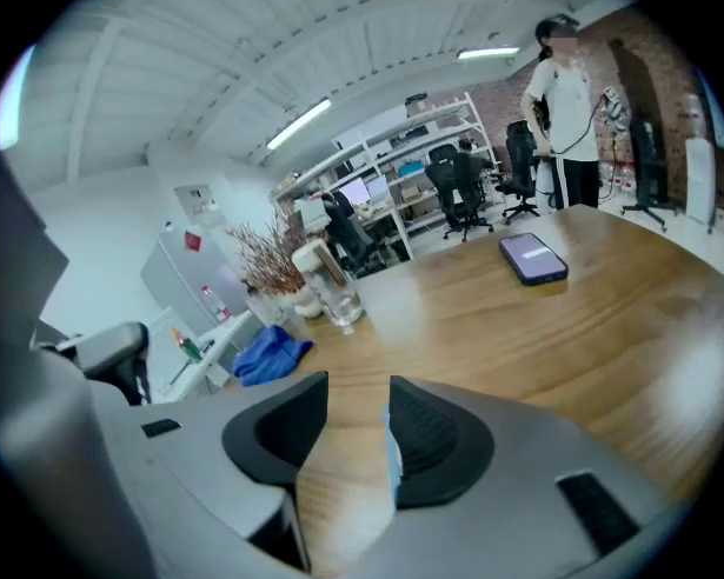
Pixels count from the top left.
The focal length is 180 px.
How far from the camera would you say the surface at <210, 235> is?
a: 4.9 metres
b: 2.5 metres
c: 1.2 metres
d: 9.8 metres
c
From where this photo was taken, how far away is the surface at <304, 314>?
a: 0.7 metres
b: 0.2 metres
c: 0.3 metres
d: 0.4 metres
d
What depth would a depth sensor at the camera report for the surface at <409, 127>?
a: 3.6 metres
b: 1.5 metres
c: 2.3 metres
c
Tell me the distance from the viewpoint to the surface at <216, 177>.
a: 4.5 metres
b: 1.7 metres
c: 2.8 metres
b
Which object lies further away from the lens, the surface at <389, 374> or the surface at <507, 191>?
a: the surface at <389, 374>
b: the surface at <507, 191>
b
